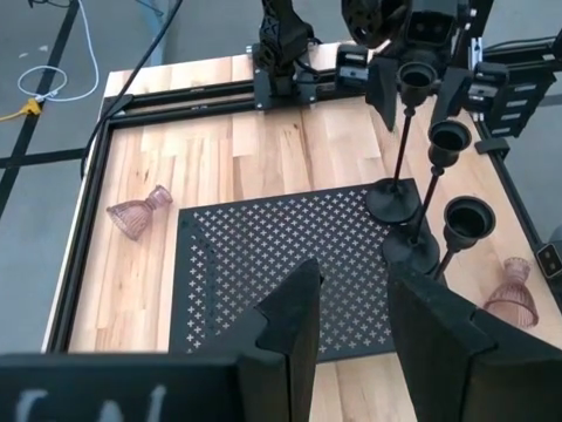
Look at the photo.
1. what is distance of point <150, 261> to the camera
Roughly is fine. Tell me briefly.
The estimated depth of point <150, 261> from the camera is 64 centimetres.
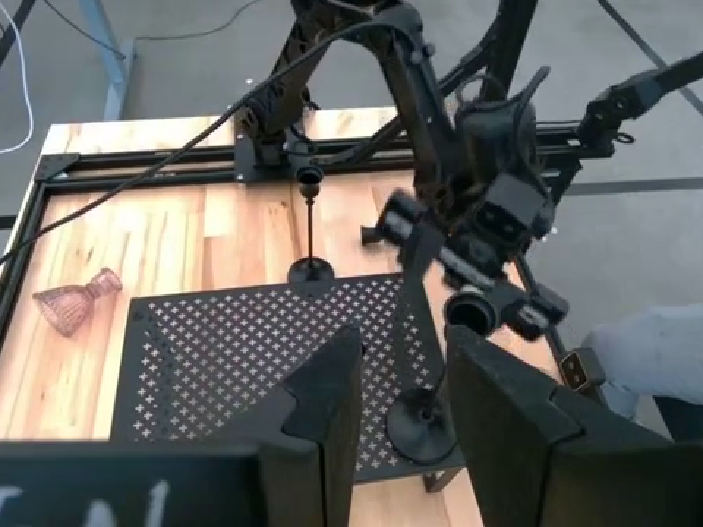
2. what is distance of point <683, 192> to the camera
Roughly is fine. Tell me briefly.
The estimated depth of point <683, 192> from the camera is 201 centimetres.
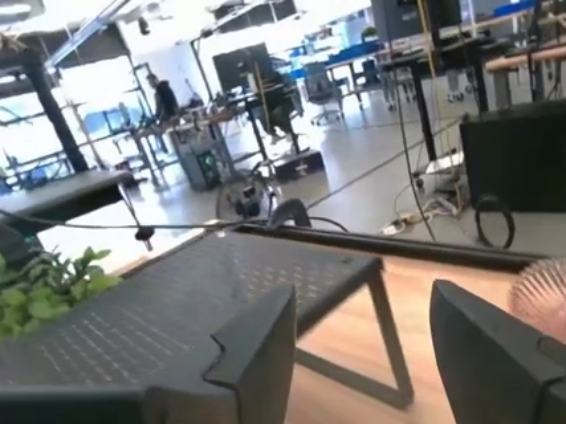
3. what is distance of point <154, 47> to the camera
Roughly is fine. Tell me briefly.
The estimated depth of point <154, 47> from the camera is 504 centimetres.
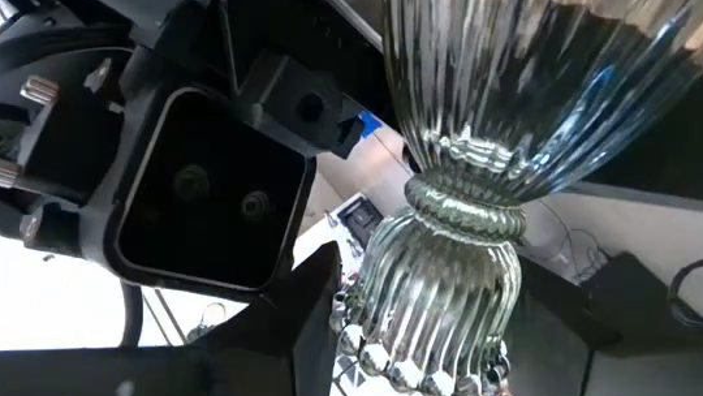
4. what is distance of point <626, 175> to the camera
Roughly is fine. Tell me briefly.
The estimated depth of point <626, 175> from the camera is 8 centimetres.
